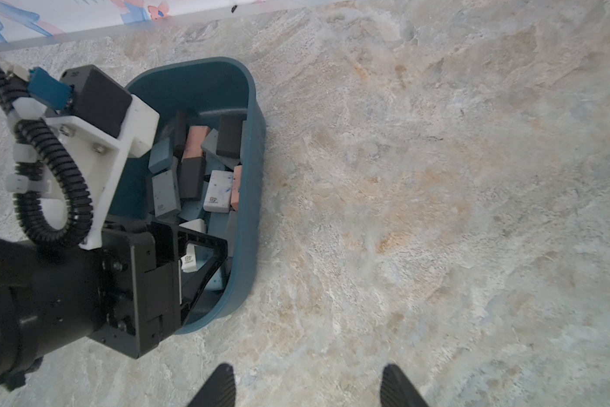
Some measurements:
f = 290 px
how much to nudge the hand left or right for the dark teal plastic tub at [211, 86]
(in cm)

11.1 left

gripper pushed 61 cm where it points... still short of the dark teal plastic tub? Return a boolean.

false

Is it an upward or downward move in the gripper's image to point at the dark teal plastic tub?

up

Tell me the gap between the fingertips and the blue eraser at [161, 149]. (in cm) Digits only.

31.4

How far does the TCP still need to travel forward to reach the level of the white eraser at [217, 201]? (in cm) Digits only.

20.7

hmm, the white eraser at [217, 201]... left of my hand or right?

left

